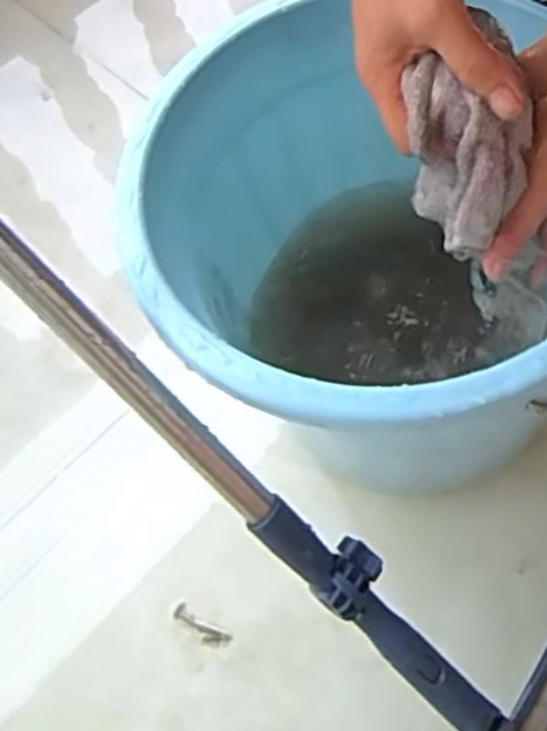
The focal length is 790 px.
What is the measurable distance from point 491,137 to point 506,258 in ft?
0.28

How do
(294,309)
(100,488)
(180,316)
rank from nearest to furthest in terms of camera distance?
1. (180,316)
2. (294,309)
3. (100,488)

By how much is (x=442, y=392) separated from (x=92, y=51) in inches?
48.50

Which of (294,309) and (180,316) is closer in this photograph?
(180,316)

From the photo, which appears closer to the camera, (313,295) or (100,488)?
(313,295)

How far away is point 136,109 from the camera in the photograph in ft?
4.96

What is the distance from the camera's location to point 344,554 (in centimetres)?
48.4

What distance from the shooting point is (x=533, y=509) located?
63.0 centimetres

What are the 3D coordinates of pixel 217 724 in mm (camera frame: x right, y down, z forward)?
(-31, 244, 638)

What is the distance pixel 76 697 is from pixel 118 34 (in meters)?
1.12

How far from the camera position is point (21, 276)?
0.39 metres

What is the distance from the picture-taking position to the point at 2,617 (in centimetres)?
71.3

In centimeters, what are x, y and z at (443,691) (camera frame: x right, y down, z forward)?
(10.4, 18.5, 49.6)

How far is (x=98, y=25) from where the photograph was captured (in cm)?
137.2

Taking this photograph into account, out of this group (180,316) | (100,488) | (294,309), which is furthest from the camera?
(100,488)

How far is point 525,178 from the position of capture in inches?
14.92

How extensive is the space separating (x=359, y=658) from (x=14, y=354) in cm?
44.6

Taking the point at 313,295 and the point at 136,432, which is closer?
the point at 313,295

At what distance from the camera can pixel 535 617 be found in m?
0.60

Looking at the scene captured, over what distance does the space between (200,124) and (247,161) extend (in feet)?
0.21

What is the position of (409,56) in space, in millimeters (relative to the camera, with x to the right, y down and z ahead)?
(63, -146, 350)

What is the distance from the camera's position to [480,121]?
0.34 meters

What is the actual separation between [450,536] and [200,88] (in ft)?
1.26
